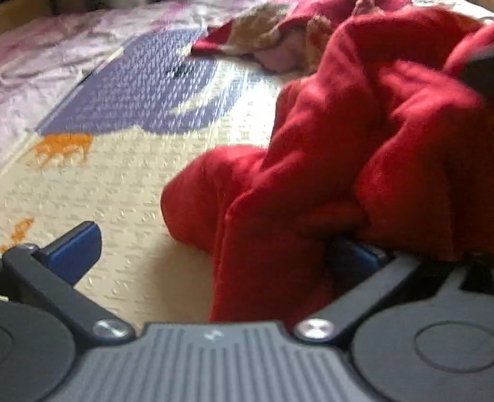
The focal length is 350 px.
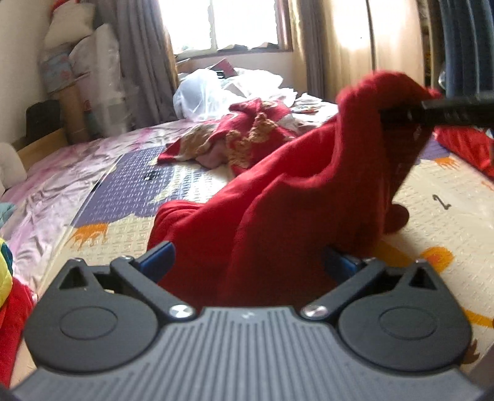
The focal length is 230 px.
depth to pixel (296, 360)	1.7 inches.
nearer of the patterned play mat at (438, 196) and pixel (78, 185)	The patterned play mat at (438, 196).
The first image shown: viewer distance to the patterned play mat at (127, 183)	13.4 inches.
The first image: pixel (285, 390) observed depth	2.0 inches.
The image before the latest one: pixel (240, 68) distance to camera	21.6 inches.
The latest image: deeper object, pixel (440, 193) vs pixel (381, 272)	Pixel (440, 193).
